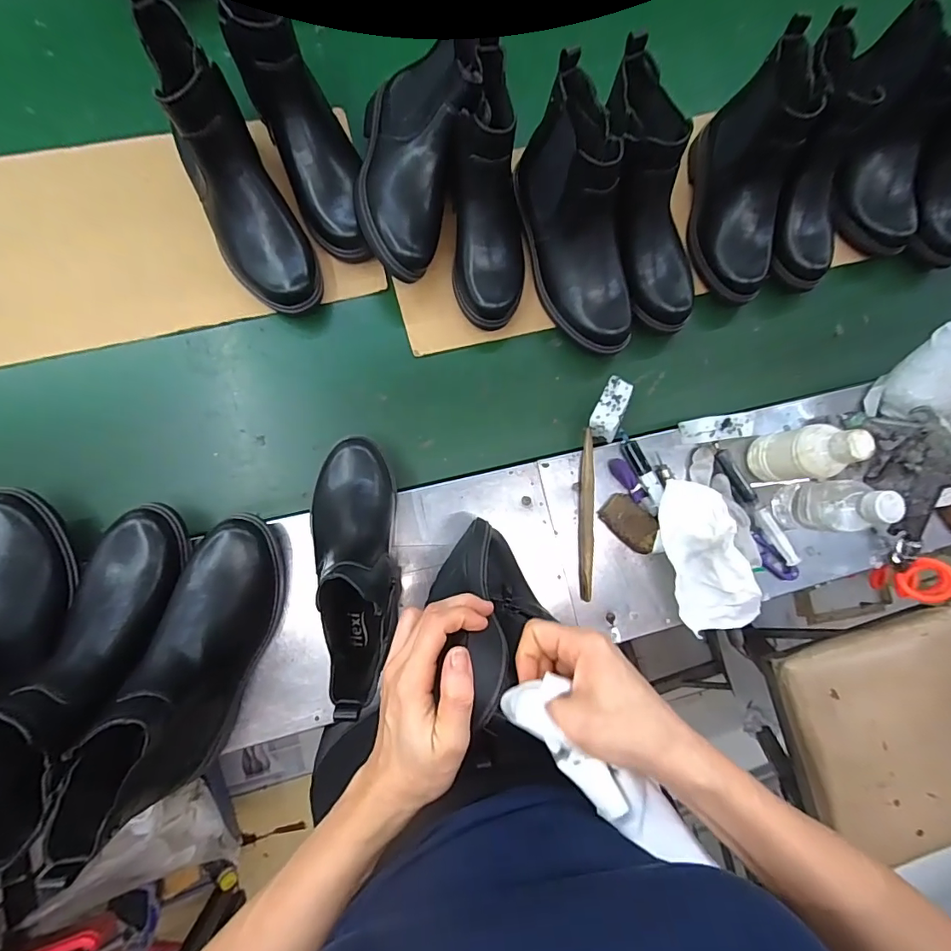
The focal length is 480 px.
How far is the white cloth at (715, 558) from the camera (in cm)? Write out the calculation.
Edge pixels: (690, 481), (726, 630)
Physical size: about 17.0 cm
Size in pixels = sqrt((726 - 690)^2 + (630 - 481)^2) = 153 px
Distance = focal length * physical size / size in pixels = 480 * 17.0 / 153 = 53.3 cm
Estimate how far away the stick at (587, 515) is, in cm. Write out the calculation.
Edge pixels: (587, 428), (585, 601)
Physical size: about 20.3 cm
Size in pixels = sqrt((587 - 585)^2 + (601 - 428)^2) = 173 px
Distance = focal length * physical size / size in pixels = 480 * 20.3 / 173 = 56.3 cm
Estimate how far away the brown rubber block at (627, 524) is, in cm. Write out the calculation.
Edge pixels: (600, 507), (654, 550)
Physical size: about 8.1 cm
Size in pixels = sqrt((654 - 600)^2 + (550 - 507)^2) = 69 px
Distance = focal length * physical size / size in pixels = 480 * 8.1 / 69 = 56.3 cm
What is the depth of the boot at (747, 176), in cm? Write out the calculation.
Edge pixels: (800, 14), (709, 290)
Physical size: about 35.8 cm
Size in pixels = sqrt((800 - 709)^2 + (290 - 14)^2) = 291 px
Distance = focal length * physical size / size in pixels = 480 * 35.8 / 291 = 59.1 cm
